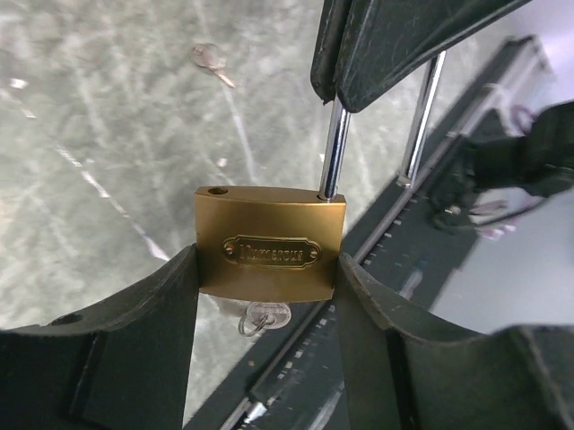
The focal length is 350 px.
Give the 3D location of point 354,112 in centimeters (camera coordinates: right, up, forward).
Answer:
(2.3, 3.5, 11.5)

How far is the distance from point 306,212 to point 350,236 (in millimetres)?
242

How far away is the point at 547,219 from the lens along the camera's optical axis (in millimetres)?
590

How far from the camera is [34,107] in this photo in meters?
0.225

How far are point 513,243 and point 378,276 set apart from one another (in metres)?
0.289

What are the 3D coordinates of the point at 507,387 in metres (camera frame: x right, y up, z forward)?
(0.025, -0.019, 0.039)

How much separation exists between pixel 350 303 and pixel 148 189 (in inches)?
7.86

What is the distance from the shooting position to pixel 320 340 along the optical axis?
1.107ft

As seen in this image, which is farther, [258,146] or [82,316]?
[258,146]

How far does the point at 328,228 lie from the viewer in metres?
0.133

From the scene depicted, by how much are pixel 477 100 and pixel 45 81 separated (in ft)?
1.665

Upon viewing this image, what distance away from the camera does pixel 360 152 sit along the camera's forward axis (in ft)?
1.216

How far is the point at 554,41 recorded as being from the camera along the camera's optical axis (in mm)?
559

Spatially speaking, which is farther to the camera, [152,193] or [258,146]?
[258,146]

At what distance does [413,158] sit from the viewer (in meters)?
0.144

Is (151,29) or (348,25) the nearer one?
(348,25)

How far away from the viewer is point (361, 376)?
9.4 cm

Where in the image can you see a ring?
(265, 317)

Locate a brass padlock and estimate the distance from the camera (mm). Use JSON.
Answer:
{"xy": [269, 242], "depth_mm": 133}
